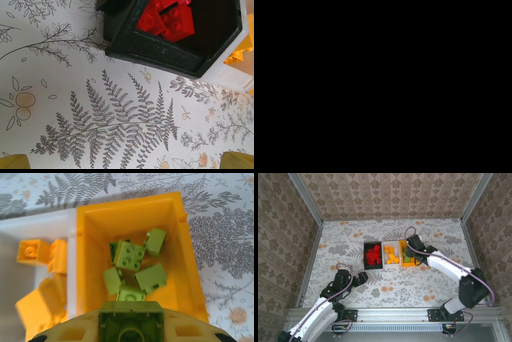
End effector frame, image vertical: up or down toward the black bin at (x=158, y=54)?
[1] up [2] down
[1] up
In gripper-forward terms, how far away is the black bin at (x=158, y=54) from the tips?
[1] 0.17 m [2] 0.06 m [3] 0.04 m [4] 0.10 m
[4] 0.10 m
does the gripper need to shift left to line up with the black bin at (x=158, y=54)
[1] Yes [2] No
[2] No
